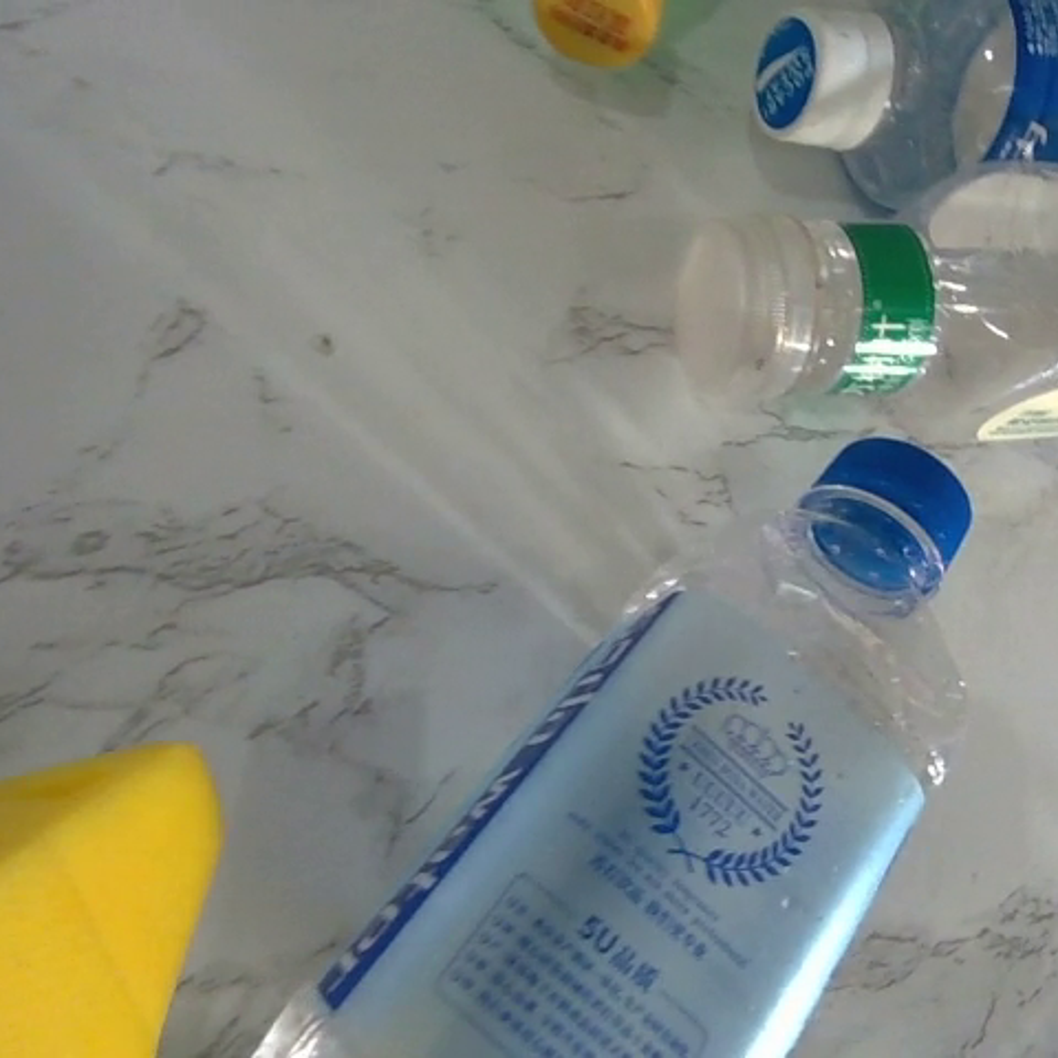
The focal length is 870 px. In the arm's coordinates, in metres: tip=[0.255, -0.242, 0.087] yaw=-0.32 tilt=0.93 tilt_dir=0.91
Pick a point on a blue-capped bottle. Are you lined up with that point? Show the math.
Blue-capped bottle: pixel (688, 814)
Where the gripper would land if lowered vertically: (576, 799)
Gap right in the picture: about 0.015 m
Gap up in the picture: about -0.002 m
Picture right, in the arm's axes = (cos(yaw), sin(yaw)) = (cos(-0.32), sin(-0.32)) = (0.949, -0.315)
Picture up, in the arm's axes = (-sin(yaw), cos(yaw)) = (0.315, 0.949)
Move = gap right * picture right + gap up * picture up = 0.015 * (0.949, -0.315) + (-0.002) * (0.315, 0.949) = (0.014, -0.007) m
Target = tip + move = (0.255, -0.242) + (0.014, -0.007) = (0.269, -0.249) m
Length of the move = sqrt(0.014^2 + (-0.007)^2) = 0.016 m
Lined up (within 0.02 m)? 0.016 < 0.02, so yes
